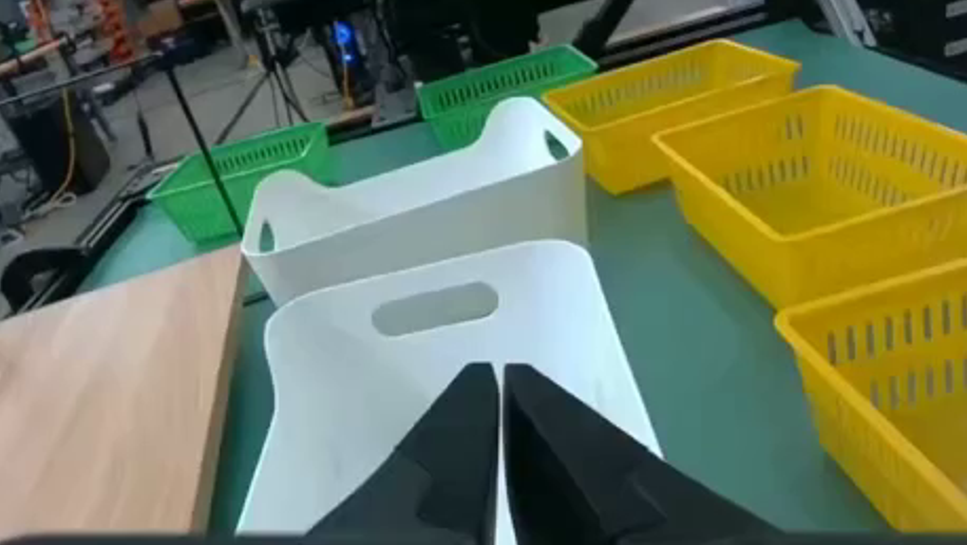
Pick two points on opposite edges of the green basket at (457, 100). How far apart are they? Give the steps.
True size ≈ 17.9 cm
Edge pixels: (427, 121), (595, 65)
Size in pixels = √((595 - 427)² + (121 - 65)²) = 177 px
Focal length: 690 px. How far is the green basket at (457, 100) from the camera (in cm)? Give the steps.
Depth = focal length × true size / size in pixels = 690 × 17.9 / 177 = 69.8 cm
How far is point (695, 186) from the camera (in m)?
0.413
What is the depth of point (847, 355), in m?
0.266
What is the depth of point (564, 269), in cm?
26.7
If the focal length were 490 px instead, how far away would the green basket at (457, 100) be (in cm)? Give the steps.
Depth = focal length × true size / size in pixels = 490 × 17.9 / 177 = 49.6 cm
